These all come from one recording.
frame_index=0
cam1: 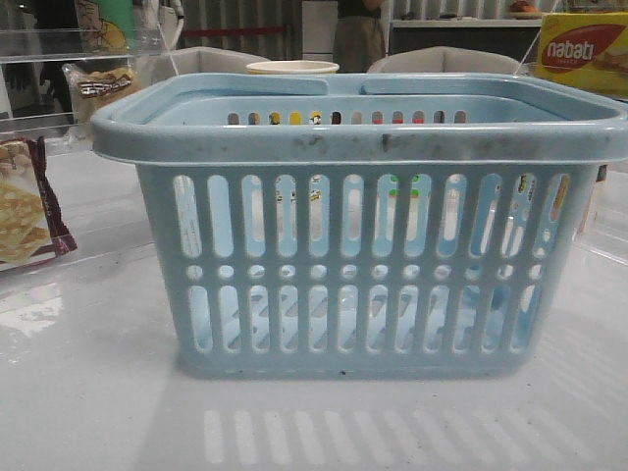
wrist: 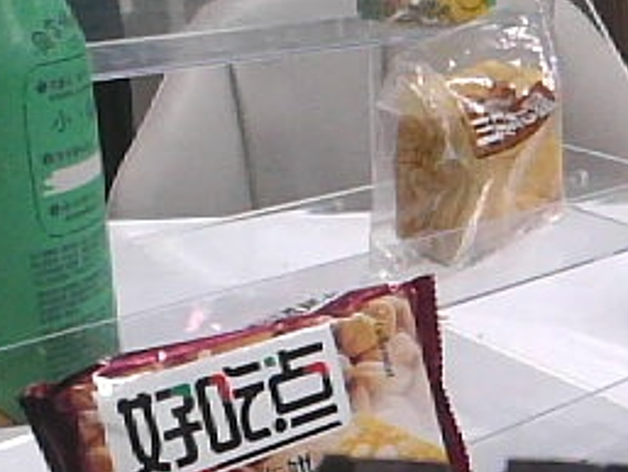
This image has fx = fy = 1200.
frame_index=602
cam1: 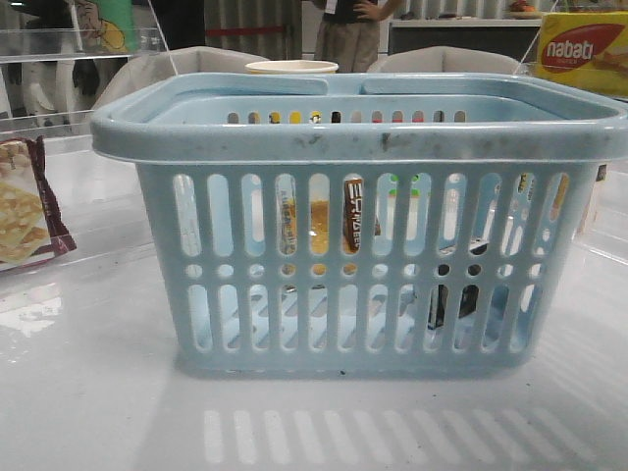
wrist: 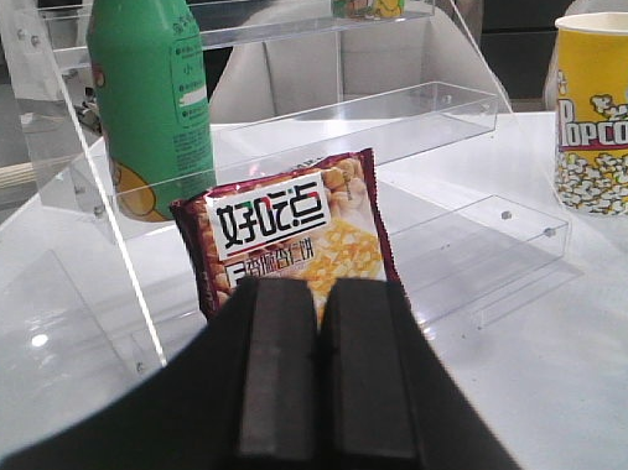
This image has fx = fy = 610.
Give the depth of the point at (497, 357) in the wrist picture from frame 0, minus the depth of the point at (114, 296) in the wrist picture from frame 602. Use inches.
6.3 inches
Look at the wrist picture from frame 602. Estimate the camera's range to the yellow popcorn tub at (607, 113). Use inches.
around 20.9 inches
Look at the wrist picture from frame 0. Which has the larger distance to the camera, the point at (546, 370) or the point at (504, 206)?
the point at (546, 370)
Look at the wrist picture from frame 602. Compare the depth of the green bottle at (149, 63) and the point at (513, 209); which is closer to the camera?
the green bottle at (149, 63)
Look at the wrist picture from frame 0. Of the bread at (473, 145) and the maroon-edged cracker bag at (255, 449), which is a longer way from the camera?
the bread
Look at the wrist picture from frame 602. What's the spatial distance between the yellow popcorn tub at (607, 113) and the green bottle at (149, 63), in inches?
around 15.9 inches
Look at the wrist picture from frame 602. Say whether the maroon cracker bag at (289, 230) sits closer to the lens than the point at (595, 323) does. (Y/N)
Y
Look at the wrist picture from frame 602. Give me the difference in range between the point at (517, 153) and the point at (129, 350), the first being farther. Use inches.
around 12.5 inches
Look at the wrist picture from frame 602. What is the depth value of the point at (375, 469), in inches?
around 2.8 inches
